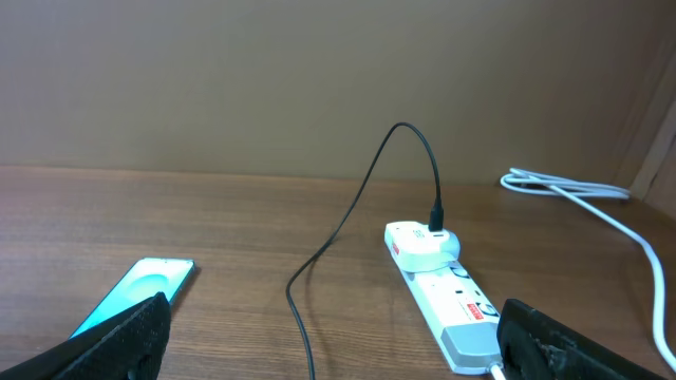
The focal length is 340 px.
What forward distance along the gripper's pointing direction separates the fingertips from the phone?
~224 mm.

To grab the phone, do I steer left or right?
Left.

